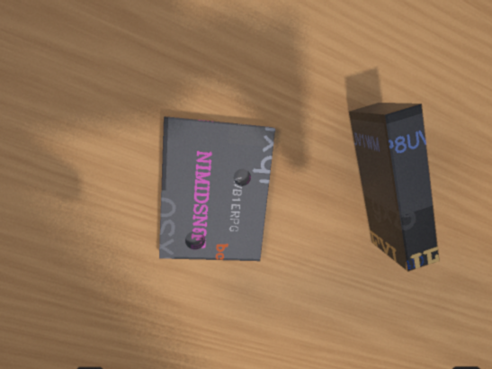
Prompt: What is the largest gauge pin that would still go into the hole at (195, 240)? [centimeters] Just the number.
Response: 1.1

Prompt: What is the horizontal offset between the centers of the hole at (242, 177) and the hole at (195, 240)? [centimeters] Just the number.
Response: 4.4

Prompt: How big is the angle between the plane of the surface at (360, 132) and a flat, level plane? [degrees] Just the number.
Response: 90

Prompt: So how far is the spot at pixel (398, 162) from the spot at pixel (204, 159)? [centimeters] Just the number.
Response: 9.8

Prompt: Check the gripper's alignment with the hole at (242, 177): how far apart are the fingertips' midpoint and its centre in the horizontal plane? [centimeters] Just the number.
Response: 4.1

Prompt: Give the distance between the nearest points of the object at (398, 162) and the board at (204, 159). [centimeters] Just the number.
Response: 4.5

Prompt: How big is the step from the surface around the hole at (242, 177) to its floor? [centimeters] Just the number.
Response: 0.5

